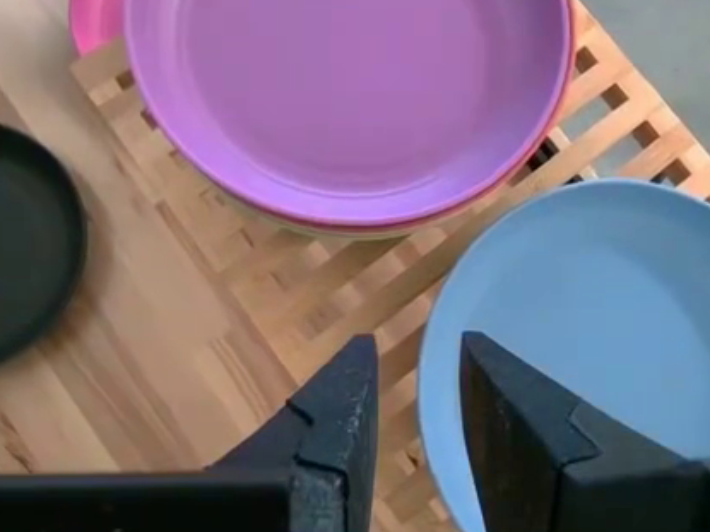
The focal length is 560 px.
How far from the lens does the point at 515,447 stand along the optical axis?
0.074 m

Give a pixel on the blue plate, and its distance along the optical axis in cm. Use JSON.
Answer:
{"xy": [633, 348], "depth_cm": 26.8}

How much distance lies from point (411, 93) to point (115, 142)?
30.1cm

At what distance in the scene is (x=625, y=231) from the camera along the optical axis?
0.262 m

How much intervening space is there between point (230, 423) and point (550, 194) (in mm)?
300

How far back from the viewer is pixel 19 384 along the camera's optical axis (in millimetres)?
424

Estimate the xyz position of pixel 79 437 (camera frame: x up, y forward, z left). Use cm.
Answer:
(-12.9, 42.1, 20.7)

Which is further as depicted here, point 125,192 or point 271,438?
point 125,192

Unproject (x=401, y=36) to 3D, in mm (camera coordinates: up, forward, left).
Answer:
(110, 263, -22)

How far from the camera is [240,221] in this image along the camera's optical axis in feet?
0.922

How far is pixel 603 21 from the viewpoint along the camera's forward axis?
147.5cm

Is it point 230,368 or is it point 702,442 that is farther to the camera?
point 230,368

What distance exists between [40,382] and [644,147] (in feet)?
1.467

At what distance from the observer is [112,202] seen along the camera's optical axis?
1.478 ft

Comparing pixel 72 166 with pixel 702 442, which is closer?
pixel 702 442

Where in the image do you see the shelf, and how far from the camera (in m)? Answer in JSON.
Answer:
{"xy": [327, 298], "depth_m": 0.276}

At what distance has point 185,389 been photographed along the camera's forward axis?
43.1 cm

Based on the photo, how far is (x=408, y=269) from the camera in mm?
278

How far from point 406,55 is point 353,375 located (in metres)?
0.214
